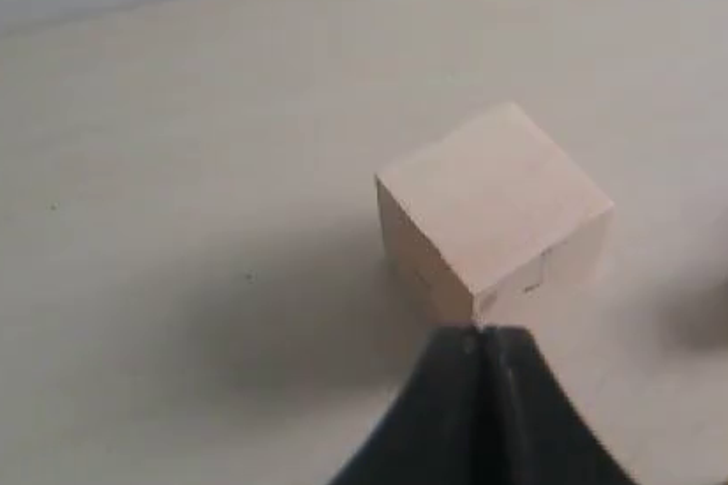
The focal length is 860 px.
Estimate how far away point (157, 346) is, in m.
0.432
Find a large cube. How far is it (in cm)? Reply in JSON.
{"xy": [492, 221], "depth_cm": 38.8}
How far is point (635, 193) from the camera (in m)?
0.493
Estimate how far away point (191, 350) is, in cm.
43.1
